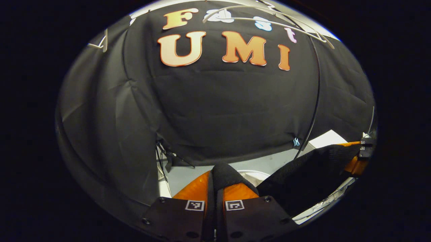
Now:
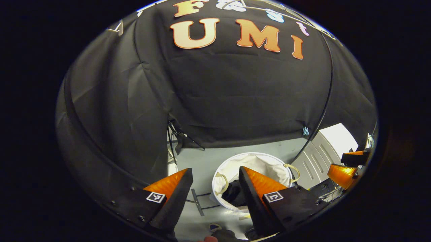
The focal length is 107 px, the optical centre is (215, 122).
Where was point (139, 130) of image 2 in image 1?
[128, 149]
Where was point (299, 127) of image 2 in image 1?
[289, 139]
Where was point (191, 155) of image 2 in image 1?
[182, 173]
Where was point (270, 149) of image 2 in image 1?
[261, 163]
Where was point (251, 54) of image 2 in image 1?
[236, 70]
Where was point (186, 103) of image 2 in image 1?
[173, 122]
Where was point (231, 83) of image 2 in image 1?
[217, 102]
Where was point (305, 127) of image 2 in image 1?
[295, 138]
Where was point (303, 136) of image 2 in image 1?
[294, 147]
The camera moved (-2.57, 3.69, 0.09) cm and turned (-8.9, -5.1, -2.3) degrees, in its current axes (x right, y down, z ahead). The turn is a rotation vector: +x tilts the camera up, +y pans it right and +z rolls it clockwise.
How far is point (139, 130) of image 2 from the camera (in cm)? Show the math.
Match in image 1: (128, 149)
Lens distortion: too large to triangulate
Depth by eye ≈ 58.4 cm
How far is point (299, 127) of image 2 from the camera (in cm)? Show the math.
Match in image 1: (289, 139)
Lens distortion: too large to triangulate
Depth by eye ≈ 103.2 cm
